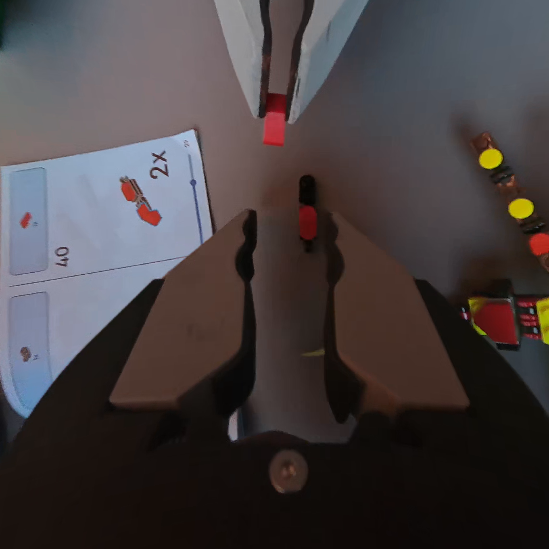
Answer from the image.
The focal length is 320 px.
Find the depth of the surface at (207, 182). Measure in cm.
16.4 cm
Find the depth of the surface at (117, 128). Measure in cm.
16.8 cm
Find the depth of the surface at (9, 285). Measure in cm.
16.5 cm
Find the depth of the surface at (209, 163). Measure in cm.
16.3 cm
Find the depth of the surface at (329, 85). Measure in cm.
15.5 cm
